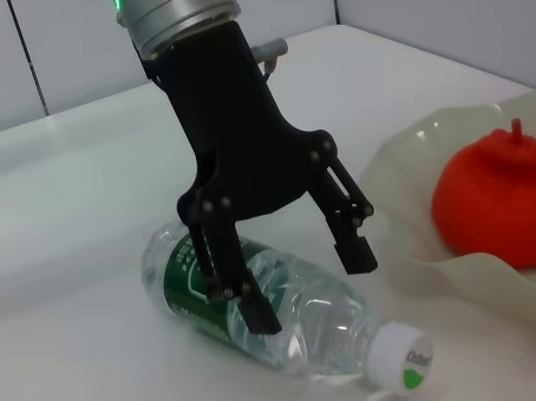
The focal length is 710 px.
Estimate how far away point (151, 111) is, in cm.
81.2
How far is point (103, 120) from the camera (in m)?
0.821
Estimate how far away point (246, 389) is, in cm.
39.3
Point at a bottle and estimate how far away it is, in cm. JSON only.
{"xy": [332, 340], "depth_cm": 34.6}
